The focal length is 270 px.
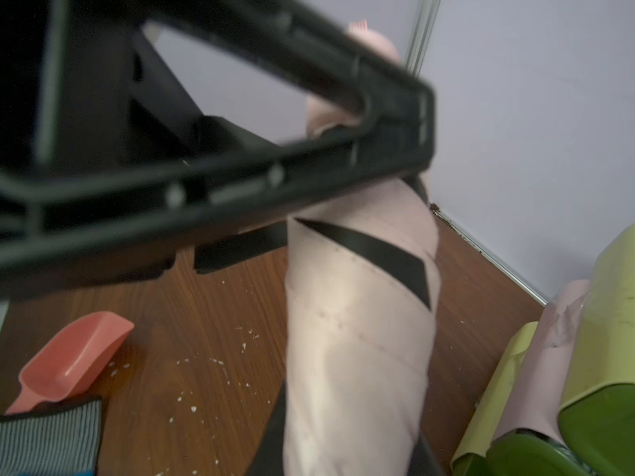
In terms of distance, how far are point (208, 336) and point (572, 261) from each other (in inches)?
22.44

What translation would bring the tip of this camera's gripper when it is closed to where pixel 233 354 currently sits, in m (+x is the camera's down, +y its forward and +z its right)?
(0.084, 0.236, -0.106)

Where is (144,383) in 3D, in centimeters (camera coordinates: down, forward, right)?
(14.9, 29.5, -19.0)

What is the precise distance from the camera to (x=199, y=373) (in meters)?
0.310

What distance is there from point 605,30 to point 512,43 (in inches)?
4.71

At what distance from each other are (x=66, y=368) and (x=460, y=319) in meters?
0.514

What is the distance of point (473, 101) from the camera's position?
514 mm

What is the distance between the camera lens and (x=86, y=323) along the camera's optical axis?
30.6cm

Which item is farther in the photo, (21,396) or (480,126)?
(480,126)

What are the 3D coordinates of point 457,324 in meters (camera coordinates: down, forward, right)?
(0.127, 0.415, 0.221)

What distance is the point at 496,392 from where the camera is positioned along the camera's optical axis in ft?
0.907

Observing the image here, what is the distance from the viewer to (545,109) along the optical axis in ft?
1.378

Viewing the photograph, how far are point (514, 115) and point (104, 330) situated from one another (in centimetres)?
67.6

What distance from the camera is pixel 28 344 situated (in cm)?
30.9

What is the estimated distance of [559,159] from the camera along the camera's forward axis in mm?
415

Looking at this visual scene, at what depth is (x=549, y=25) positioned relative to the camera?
0.396 m

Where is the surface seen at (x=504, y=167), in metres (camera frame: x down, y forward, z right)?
(-0.122, 0.489, 0.347)

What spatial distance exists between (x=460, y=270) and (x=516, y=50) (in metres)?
0.364

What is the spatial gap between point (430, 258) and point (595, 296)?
0.256m

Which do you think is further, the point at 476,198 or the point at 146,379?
the point at 476,198

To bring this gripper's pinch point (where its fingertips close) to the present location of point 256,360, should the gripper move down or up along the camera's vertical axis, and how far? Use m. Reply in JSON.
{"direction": "down", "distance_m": 0.090}

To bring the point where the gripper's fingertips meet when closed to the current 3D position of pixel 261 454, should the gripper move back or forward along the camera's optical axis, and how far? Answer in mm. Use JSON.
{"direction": "back", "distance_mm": 37}

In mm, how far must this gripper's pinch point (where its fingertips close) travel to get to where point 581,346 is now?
212

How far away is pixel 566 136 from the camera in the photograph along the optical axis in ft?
1.322

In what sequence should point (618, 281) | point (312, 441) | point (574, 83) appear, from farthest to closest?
point (574, 83)
point (618, 281)
point (312, 441)

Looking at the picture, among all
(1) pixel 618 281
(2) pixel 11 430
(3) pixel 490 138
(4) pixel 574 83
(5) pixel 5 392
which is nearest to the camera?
(1) pixel 618 281

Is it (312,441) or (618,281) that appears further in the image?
(618,281)
